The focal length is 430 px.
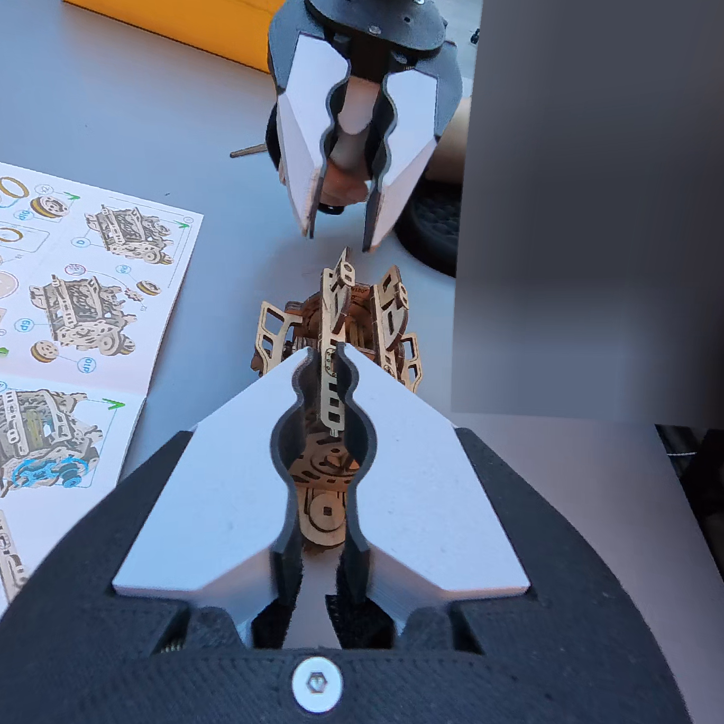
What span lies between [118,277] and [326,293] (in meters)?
0.136

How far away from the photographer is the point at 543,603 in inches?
2.45

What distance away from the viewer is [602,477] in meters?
0.271

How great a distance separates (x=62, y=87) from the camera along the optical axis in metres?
0.329

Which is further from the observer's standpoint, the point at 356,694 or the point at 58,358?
the point at 58,358

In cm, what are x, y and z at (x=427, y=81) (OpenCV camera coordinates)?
(3.0, -13.2, 21.6)

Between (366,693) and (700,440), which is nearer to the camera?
(366,693)

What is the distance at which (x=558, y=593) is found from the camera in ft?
0.208

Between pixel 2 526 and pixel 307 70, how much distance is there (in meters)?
0.226

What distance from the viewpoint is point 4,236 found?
22.5 centimetres

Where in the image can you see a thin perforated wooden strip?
(331, 391)

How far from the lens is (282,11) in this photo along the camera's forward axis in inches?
8.30

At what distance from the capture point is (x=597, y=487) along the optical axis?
265mm

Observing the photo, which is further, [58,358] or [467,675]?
[58,358]

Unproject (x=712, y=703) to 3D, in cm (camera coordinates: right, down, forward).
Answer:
(16.6, 16.4, 20.5)

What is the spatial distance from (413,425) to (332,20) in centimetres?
20.8

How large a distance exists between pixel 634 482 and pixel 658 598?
0.070 metres

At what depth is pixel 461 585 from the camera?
0.064 metres

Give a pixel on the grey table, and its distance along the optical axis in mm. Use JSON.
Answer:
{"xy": [97, 110], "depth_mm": 325}

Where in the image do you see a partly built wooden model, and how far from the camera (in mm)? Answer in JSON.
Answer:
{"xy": [389, 315], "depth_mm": 186}
